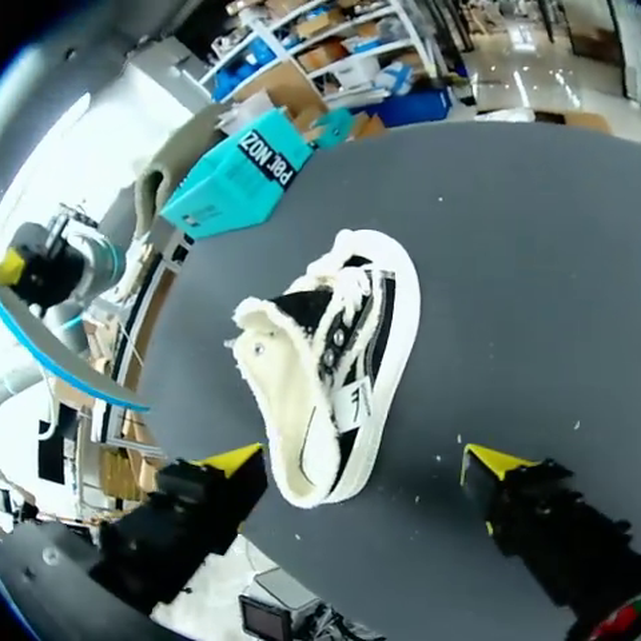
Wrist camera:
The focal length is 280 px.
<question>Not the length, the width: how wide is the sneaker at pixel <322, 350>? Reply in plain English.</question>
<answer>About 14.2 cm.</answer>
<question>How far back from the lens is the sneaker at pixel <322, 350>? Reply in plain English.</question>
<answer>Its depth is about 16.6 cm.</answer>
